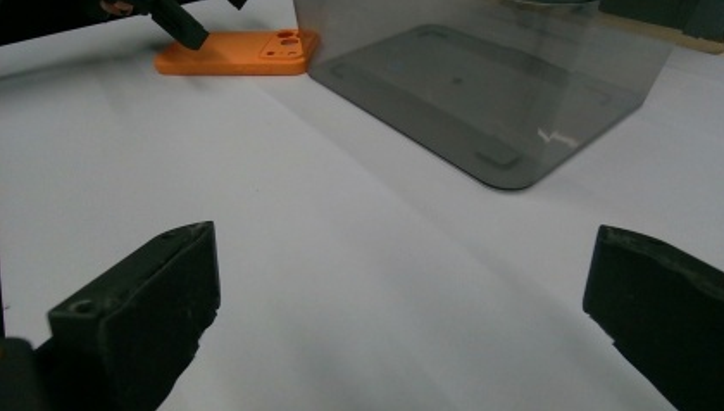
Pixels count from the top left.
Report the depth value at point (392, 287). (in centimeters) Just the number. 17.3
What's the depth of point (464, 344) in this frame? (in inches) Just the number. 6.0
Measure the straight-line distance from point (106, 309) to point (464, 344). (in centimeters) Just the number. 13.1
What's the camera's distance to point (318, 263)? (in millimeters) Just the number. 186
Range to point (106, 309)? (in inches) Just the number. 2.2
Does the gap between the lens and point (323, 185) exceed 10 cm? yes
